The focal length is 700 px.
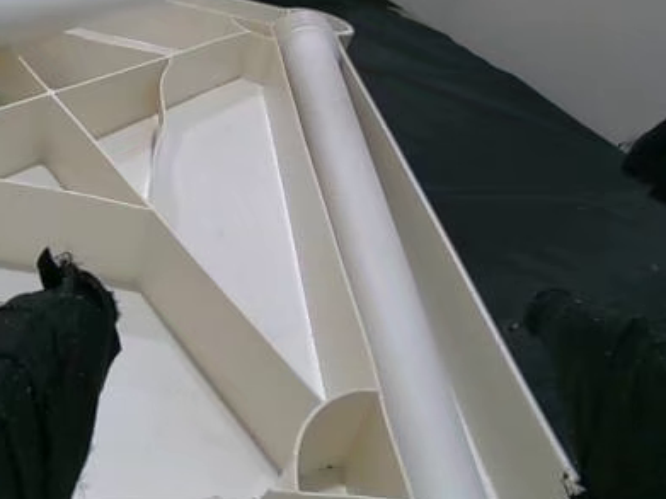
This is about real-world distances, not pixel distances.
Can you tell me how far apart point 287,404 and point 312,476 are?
0.065 feet

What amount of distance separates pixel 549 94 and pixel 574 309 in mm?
651

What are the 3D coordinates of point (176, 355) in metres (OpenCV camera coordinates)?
(-0.050, 0.033, 0.220)

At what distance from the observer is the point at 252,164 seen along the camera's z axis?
13.42 inches

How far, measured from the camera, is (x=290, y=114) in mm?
377

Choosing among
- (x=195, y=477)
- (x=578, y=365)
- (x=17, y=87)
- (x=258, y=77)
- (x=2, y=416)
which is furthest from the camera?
(x=258, y=77)

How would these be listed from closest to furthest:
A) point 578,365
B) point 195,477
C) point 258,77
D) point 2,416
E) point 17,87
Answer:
point 2,416, point 578,365, point 195,477, point 17,87, point 258,77

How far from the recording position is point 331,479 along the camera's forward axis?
7.47 inches

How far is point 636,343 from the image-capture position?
3.28 inches

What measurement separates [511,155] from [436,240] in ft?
0.789

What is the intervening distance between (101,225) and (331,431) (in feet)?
0.316

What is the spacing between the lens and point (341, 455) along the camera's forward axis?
0.629ft

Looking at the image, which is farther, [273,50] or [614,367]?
[273,50]

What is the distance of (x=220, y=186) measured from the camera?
31.3 centimetres

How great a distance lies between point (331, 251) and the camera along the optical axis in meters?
0.264

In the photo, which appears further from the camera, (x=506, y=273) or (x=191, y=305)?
(x=506, y=273)

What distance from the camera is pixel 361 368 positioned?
214 mm

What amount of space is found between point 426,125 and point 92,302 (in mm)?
428

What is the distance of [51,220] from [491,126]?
1.335 feet

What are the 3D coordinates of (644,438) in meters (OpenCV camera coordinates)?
(0.034, 0.021, 0.079)

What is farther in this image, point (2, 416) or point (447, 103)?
point (447, 103)

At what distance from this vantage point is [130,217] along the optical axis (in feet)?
0.712

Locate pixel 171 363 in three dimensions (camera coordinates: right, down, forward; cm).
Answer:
(-5.1, 3.6, 21.7)
